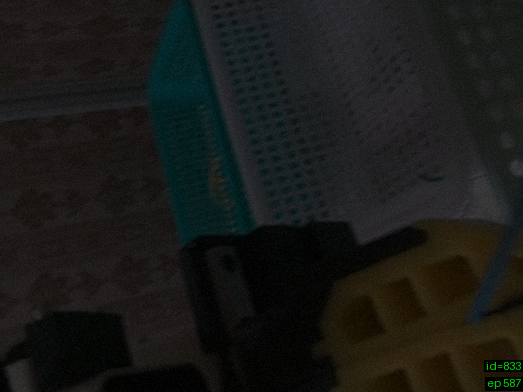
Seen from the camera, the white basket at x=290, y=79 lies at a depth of 51 cm.
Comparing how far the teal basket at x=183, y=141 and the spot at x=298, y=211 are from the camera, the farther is the teal basket at x=183, y=141.
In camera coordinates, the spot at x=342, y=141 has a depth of 50 cm.
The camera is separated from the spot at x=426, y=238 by 13 cm.
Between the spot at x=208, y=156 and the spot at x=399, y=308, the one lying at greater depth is the spot at x=208, y=156.
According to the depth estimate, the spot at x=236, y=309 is 16 cm from the camera.
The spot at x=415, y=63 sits 26 cm from the camera.
